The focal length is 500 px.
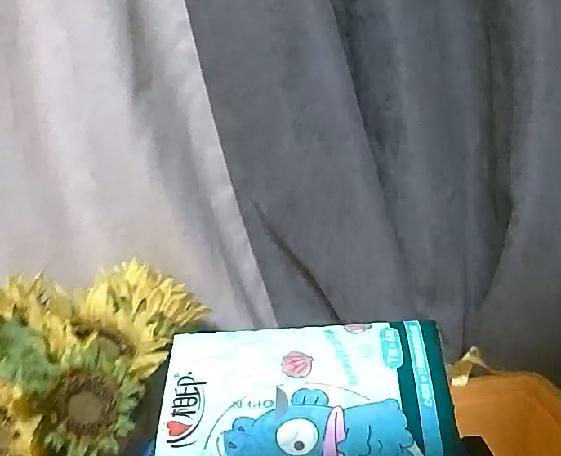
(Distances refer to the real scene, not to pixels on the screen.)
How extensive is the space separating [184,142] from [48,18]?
195 millimetres

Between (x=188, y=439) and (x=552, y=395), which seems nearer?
(x=188, y=439)

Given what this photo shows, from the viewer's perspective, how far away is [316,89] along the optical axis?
40.9 centimetres

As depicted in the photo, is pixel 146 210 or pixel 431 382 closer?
pixel 431 382

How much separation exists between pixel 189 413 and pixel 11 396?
20.2 cm

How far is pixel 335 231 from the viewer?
447 mm

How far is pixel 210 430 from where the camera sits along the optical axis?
10.6 centimetres

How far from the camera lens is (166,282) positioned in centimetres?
37.8

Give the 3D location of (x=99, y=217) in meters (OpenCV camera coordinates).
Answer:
(-0.180, -0.014, 0.480)

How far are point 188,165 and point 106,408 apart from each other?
0.270 metres

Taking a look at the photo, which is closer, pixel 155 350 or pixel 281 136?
pixel 155 350

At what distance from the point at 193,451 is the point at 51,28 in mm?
466

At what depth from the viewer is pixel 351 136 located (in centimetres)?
41.3

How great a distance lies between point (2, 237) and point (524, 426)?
533mm

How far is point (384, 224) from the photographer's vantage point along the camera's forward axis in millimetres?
433

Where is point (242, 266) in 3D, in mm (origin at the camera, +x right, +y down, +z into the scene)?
(-41, 40, 533)

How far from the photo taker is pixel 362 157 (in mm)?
418

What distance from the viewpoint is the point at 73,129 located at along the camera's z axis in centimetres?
45.8

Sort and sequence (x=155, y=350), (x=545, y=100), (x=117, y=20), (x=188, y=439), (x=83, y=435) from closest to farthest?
1. (x=188, y=439)
2. (x=83, y=435)
3. (x=155, y=350)
4. (x=545, y=100)
5. (x=117, y=20)

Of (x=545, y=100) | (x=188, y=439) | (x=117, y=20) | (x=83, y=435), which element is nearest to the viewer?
(x=188, y=439)

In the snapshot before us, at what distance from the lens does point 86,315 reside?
1.193 feet

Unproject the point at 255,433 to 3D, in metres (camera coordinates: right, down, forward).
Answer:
(-0.006, 0.045, 0.103)

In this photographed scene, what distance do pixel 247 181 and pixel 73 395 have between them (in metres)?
0.288
